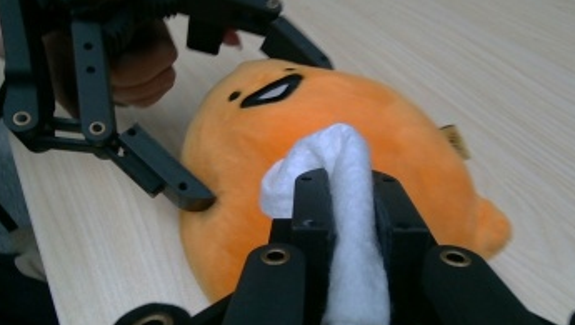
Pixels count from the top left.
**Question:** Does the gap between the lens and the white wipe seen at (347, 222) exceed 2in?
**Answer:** yes

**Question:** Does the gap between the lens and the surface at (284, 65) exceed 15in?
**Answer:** no

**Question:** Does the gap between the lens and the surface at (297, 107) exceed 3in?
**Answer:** yes

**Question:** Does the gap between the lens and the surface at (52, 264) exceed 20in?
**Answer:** no

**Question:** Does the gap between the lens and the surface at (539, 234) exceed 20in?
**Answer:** no

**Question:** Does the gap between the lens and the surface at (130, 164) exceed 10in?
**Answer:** no

